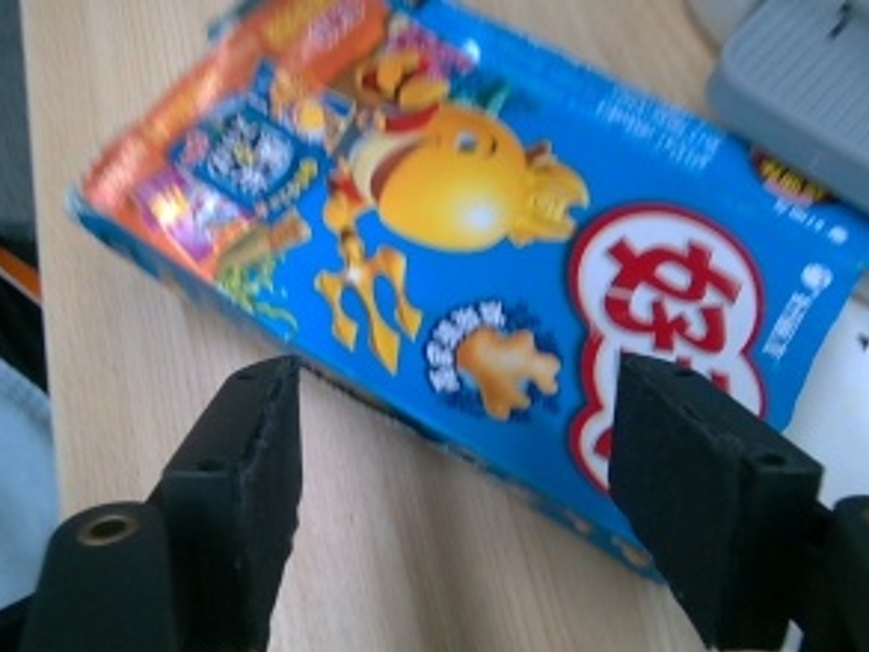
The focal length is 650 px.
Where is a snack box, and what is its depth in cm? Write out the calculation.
Pixel: (476, 223)
Endpoints: (205, 60), (790, 417)
Apparent size = sqrt((790 - 205)**2 + (417 - 60)**2) = 685 px
Actual size ~ 15.2 cm
Distance from the camera = focal length * actual size / apparent size = 650 * 15.2 / 685 = 14.4 cm
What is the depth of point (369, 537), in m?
0.154
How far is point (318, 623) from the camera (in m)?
0.150
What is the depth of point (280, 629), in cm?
15.0
